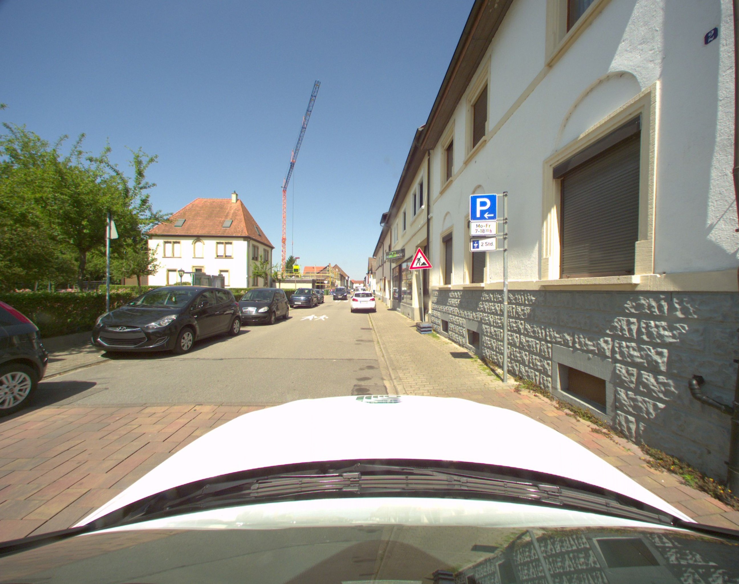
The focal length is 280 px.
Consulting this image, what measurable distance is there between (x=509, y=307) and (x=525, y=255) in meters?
0.94

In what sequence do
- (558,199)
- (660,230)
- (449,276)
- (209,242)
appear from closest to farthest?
(660,230) < (558,199) < (449,276) < (209,242)

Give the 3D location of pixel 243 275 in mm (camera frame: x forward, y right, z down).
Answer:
(34339, -16362, -1831)

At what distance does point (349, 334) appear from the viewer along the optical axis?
9.84m

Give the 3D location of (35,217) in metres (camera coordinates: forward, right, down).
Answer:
(7.33, -8.99, -1.90)

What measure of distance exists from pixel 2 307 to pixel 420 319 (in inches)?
478

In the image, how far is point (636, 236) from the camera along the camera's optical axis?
8.68ft

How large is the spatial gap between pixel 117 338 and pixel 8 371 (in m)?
2.55

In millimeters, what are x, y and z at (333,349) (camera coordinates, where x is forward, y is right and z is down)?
(7186, -1081, 1524)

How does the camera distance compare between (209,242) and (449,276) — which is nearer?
(449,276)

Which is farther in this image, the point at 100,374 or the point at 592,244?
the point at 100,374

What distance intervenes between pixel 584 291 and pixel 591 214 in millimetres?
931

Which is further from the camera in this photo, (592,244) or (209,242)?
(209,242)

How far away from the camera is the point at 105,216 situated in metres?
7.89

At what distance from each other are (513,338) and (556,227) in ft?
6.04

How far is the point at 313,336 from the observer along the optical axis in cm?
905

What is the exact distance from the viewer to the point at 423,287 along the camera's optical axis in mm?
13336

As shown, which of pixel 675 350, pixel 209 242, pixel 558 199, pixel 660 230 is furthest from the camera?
pixel 209 242

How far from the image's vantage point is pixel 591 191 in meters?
3.31

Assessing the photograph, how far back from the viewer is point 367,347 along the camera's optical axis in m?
7.55

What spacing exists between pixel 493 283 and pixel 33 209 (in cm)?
1214

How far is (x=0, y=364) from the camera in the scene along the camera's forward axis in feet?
10.6

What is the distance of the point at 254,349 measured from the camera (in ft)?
23.1
